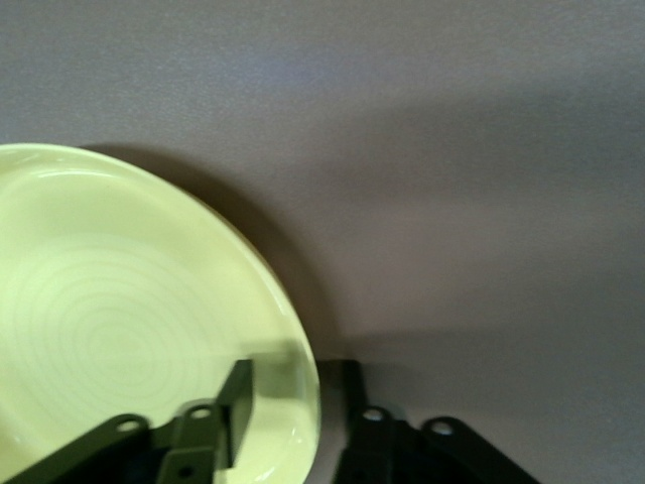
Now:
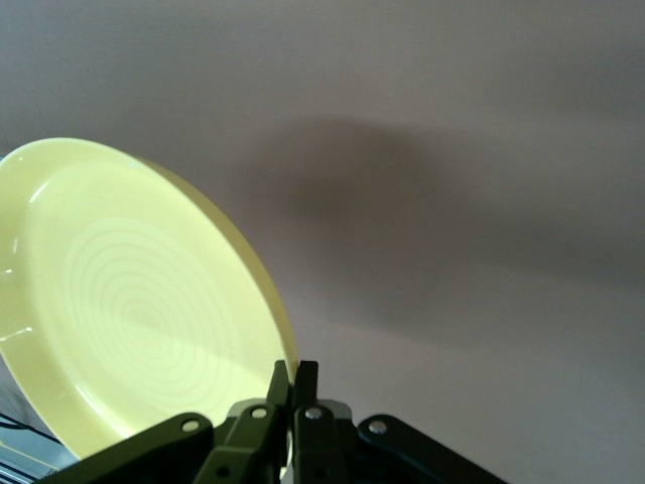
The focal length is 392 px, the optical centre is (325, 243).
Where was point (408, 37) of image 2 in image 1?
[110, 75]
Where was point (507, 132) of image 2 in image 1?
[345, 193]
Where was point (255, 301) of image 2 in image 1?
moved
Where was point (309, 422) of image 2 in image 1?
on the gripper
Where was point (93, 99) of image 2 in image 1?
out of view
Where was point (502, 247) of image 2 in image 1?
[428, 403]
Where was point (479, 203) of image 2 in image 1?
[352, 333]
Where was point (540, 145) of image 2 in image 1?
[414, 201]
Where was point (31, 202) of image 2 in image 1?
out of view
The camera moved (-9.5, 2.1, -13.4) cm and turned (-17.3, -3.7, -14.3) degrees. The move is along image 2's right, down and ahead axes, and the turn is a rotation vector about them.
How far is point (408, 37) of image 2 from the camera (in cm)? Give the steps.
Match in image 1: (110, 75)
Lens distortion: small
With the camera's turn undone = (110, 75) rotated by (17.3, 3.7, 14.3) degrees = (170, -141)
Shift in x = 170 - 408 = -238 px
Pixels from centre = 170 - 325 = -155 px
Depth = (focal length * move right - pixels from centre * move ahead) / shift = (392 * (-9.5) - (-155) * (-13.4)) / (-238) = (-3724 - 2077) / (-238) = -5801 / (-238) = 24.4 cm
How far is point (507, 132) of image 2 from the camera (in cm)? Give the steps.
Match in image 1: (345, 193)
Lens distortion: small
With the camera's turn undone = (345, 193) rotated by (17.3, 3.7, 14.3) degrees = (402, 75)
Shift in x = 402 - 507 = -105 px
Pixels from centre = 402 - 325 = 77 px
Depth = (focal length * move right - pixels from centre * move ahead) / shift = (392 * (-9.5) - 77 * (-13.4)) / (-105) = (-3724 - (-1031.8)) / (-105) = -2692.2 / (-105) = 25.6 cm
